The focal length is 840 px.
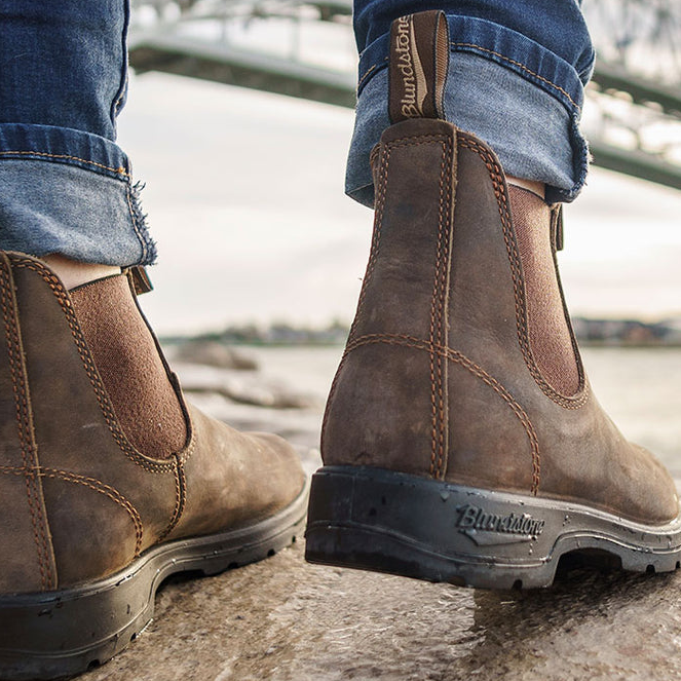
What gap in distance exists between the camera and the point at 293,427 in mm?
3077

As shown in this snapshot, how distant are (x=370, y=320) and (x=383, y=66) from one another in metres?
0.20

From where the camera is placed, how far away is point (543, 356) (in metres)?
0.69

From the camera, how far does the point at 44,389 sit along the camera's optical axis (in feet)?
2.16

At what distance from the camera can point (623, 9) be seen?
85.8ft

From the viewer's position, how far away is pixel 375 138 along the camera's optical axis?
0.69 meters

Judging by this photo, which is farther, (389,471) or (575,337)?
(575,337)

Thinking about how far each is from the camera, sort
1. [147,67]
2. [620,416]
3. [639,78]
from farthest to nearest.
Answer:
1. [639,78]
2. [147,67]
3. [620,416]

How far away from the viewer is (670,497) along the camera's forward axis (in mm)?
779

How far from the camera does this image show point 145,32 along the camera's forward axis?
1096 centimetres

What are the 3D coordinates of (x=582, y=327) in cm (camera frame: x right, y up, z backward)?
(617, 35, -2161)

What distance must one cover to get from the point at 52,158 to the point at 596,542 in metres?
0.53

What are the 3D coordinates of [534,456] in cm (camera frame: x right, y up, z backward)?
(15, -9, -66)

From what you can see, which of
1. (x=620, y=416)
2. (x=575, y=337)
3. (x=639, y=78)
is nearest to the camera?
(x=575, y=337)

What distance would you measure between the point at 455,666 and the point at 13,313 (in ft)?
1.36

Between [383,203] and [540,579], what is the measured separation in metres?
0.31

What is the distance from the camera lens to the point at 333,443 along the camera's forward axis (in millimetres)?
645

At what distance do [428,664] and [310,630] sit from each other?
12 centimetres

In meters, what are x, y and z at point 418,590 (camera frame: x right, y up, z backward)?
(0.07, -0.22, -0.75)

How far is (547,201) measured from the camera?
73 cm

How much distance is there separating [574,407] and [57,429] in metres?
0.42

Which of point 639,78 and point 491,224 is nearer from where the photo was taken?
point 491,224
